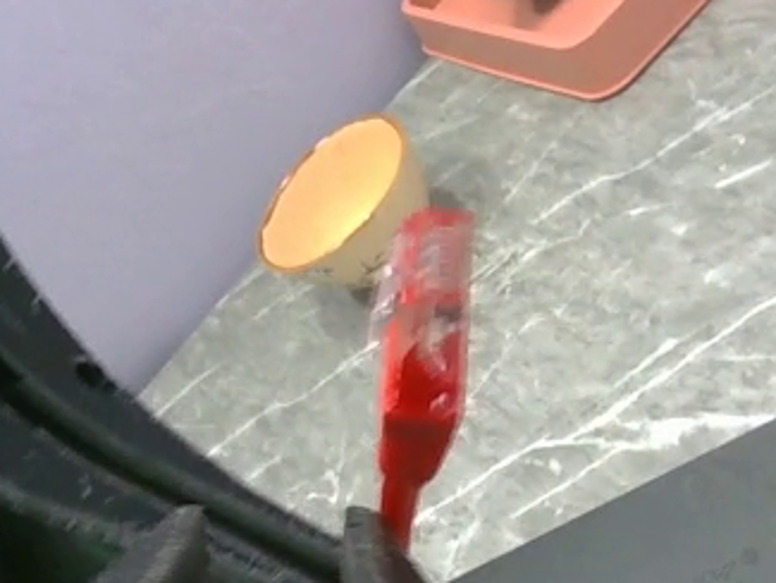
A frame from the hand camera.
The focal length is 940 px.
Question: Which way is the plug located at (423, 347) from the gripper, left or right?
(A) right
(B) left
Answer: A

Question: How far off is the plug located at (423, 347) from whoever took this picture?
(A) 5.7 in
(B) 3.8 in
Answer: B

